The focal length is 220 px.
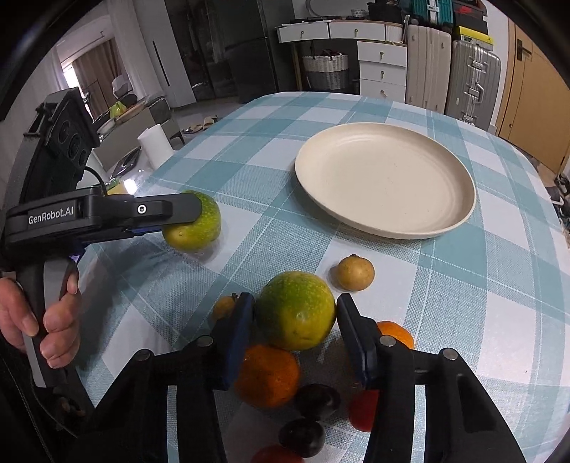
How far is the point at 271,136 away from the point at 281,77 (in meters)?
1.742

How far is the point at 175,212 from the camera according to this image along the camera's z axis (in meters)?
0.121

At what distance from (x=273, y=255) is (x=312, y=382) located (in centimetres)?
10.5

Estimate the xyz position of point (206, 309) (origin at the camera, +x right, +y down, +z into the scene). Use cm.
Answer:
(-7.2, 5.1, 16.2)

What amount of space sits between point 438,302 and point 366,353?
0.105 m

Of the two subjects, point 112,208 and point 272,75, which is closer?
point 112,208

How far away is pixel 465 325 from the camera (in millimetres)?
121

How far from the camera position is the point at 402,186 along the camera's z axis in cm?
20.7

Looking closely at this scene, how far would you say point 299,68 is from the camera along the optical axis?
1.411m

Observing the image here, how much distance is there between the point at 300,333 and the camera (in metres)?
0.100

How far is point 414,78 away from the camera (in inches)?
38.12

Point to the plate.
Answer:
[385, 228]

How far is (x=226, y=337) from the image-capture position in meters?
0.080

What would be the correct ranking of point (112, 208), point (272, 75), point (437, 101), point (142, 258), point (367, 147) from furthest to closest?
point (272, 75)
point (437, 101)
point (367, 147)
point (142, 258)
point (112, 208)

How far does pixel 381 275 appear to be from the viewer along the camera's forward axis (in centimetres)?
15.9

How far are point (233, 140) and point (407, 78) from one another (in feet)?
4.732

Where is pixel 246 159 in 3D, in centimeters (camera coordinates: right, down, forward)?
(-6.8, -12.2, 28.3)

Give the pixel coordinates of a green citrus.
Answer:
[296, 311]

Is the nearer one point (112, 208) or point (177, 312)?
point (112, 208)
